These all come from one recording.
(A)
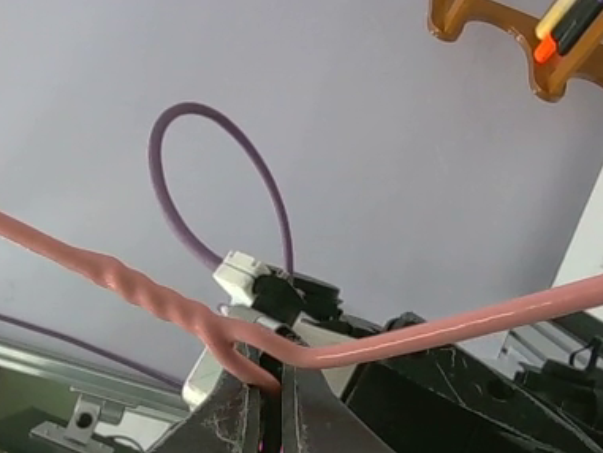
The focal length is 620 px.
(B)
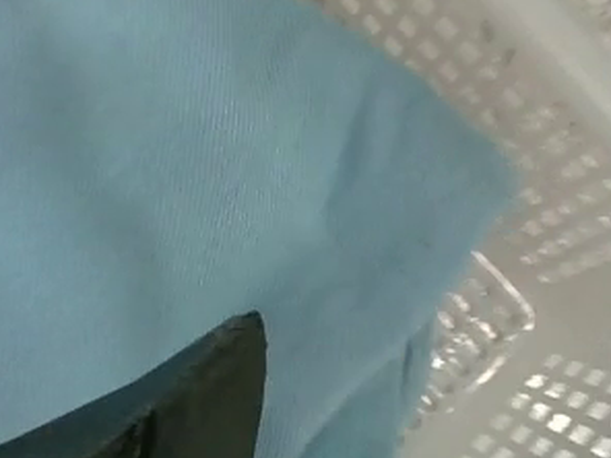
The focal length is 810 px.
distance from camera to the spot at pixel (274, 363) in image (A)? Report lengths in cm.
12.2cm.
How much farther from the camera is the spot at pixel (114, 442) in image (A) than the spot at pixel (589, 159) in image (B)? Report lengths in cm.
66.0cm.
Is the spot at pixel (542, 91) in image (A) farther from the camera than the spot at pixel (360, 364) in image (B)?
Yes.
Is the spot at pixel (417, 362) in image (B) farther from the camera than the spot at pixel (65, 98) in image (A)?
No.
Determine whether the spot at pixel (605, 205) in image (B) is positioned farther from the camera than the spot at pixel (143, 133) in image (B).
Yes.
